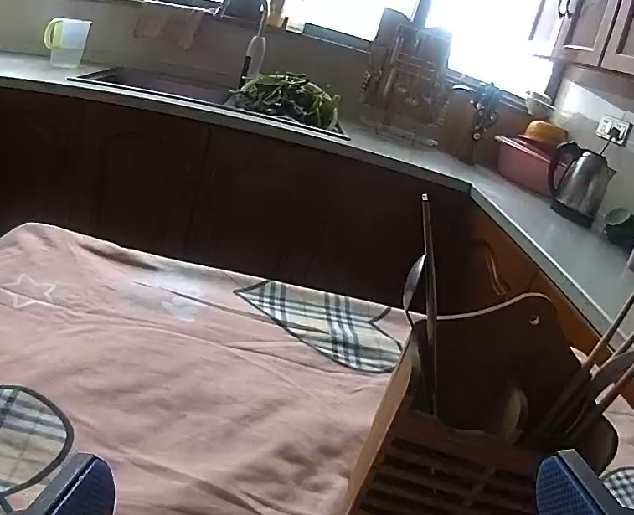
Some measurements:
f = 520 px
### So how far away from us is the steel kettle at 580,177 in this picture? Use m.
1.41

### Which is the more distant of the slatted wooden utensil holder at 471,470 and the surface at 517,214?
surface at 517,214

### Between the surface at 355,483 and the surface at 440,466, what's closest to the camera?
surface at 440,466

